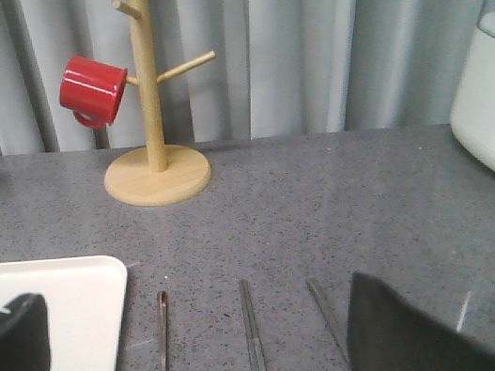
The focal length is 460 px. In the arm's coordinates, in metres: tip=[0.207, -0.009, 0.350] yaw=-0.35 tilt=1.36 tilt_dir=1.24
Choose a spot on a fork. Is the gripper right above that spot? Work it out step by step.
Fork: pixel (162, 348)
Where the gripper would land: below the picture
Error right in the picture ≈ -0.058 m
Error up in the picture ≈ 0.188 m
Picture right, in the arm's axes = (cos(yaw), sin(yaw)) = (cos(-0.35), sin(-0.35)) = (0.939, -0.343)
Picture up, in the arm's axes = (-sin(yaw), cos(yaw)) = (0.343, 0.939)
Move = error right × picture right + error up × picture up = -0.058 × (0.939, -0.343) + 0.188 × (0.343, 0.939) = (0.010, 0.196) m
Target = tip + move = (0.207, -0.009) + (0.010, 0.196) = (0.217, 0.187) m
Length of the move = √(0.010² + 0.196²) = 0.196 m
Lined up (within 0.02 m)? 0.196 ≥ 0.02, so no
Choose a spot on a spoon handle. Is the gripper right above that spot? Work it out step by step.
Spoon handle: pixel (329, 321)
Where the gripper would land: below the picture
Error right in the picture ≈ 0.091 m
Error up in the picture ≈ 0.209 m
Picture right, in the arm's axes = (cos(yaw), sin(yaw)) = (cos(-0.35), sin(-0.35)) = (0.939, -0.343)
Picture up, in the arm's axes = (-sin(yaw), cos(yaw)) = (0.343, 0.939)
Move = error right × picture right + error up × picture up = 0.091 × (0.939, -0.343) + 0.209 × (0.343, 0.939) = (0.157, 0.165) m
Target = tip + move = (0.207, -0.009) + (0.157, 0.165) = (0.364, 0.156) m
Length of the move = √(0.157² + 0.165²) = 0.228 m
Lined up (within 0.02 m)? 0.228 ≥ 0.02, so no
